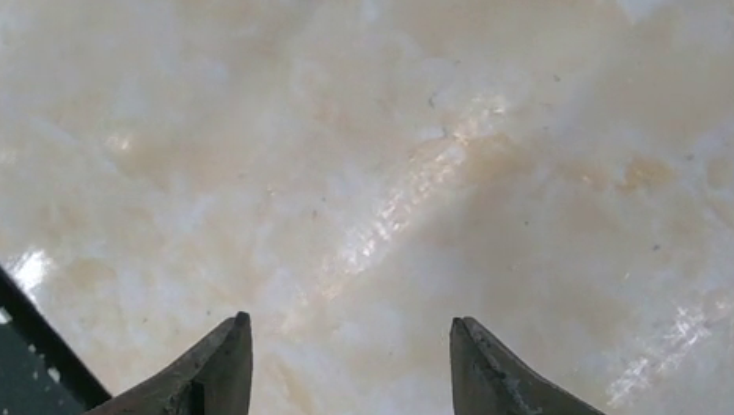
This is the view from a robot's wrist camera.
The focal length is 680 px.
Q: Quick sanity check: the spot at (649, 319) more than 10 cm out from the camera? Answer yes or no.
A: yes
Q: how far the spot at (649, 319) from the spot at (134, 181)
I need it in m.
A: 0.194 m
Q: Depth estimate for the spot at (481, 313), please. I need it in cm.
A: 23.4 cm
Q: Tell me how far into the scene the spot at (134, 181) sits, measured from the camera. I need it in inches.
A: 10.4 in
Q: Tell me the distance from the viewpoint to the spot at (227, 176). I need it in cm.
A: 25.4 cm
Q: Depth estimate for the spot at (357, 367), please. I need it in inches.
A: 9.8 in
